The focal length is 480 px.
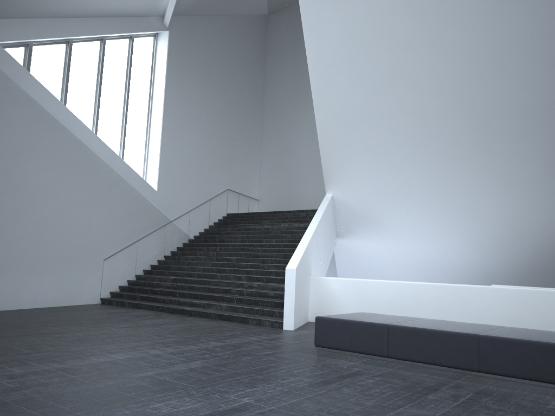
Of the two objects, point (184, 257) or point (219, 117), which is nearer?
point (184, 257)

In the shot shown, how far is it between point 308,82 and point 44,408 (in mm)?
21368

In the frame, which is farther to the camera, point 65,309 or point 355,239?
point 355,239

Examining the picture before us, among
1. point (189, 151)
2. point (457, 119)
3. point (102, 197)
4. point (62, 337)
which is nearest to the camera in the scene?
point (62, 337)

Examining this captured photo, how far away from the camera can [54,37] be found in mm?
12528

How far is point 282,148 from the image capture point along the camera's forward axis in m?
24.1

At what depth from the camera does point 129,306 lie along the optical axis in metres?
13.2

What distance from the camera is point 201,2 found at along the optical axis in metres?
18.1

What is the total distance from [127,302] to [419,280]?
31.1 ft

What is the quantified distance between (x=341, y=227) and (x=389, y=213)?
2535mm

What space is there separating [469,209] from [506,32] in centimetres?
501

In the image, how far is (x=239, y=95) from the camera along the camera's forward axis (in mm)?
22664

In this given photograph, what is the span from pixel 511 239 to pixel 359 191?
4.46m

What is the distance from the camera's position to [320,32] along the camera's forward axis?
11354 mm

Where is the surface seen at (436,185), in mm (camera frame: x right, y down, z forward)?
(4191, -593, 12663)

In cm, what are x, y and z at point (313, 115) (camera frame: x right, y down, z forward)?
(171, -448, 2316)

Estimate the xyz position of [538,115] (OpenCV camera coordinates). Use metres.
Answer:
(5.22, -1.85, 9.62)

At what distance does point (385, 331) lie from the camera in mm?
6425

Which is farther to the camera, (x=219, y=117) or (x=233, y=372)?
(x=219, y=117)

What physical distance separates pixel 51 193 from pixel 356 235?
380 inches

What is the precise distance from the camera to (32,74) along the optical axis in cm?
1262

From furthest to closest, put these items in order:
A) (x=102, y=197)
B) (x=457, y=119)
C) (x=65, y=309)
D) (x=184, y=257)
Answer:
(x=184, y=257)
(x=102, y=197)
(x=65, y=309)
(x=457, y=119)

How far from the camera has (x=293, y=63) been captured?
24.3 metres
